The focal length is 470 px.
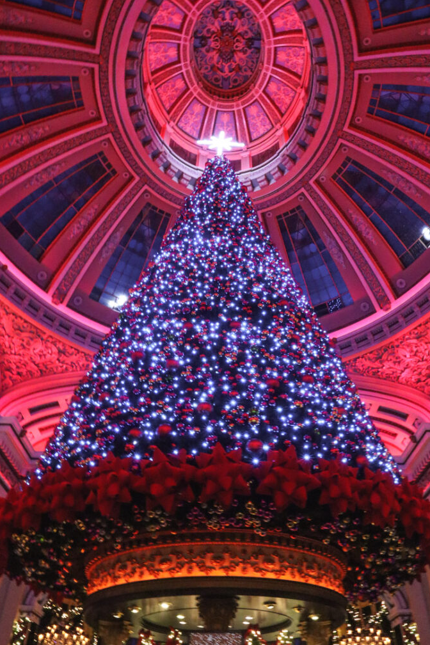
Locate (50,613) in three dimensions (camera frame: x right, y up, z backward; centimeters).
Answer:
(-571, -1009, -1644)

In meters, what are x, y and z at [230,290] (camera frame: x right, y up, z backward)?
(0.18, 0.38, -5.50)

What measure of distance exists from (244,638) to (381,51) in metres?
12.5

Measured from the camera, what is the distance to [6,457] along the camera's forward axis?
37.1 feet

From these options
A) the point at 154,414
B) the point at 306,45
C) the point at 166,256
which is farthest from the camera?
the point at 306,45

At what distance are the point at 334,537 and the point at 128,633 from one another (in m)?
2.16

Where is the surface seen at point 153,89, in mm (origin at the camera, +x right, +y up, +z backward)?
(-1986, 7480, -15244)

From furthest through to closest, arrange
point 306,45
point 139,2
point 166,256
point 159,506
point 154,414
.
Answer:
point 306,45, point 139,2, point 166,256, point 154,414, point 159,506

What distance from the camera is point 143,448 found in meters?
4.21

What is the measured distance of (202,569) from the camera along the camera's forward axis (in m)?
3.82

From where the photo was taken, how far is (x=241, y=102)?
55.1 feet

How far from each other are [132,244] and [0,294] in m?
4.77

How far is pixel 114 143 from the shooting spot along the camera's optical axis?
14012mm

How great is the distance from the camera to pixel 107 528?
3.85 meters

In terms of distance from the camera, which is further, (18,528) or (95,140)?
(95,140)

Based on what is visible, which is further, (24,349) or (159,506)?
(24,349)

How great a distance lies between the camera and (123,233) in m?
15.2

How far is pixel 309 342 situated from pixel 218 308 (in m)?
1.08

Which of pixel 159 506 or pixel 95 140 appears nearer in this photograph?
pixel 159 506

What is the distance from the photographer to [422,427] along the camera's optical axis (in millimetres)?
11229

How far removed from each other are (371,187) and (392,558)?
11848 millimetres

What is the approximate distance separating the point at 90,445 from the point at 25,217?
411 inches

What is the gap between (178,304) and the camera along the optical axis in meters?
5.45
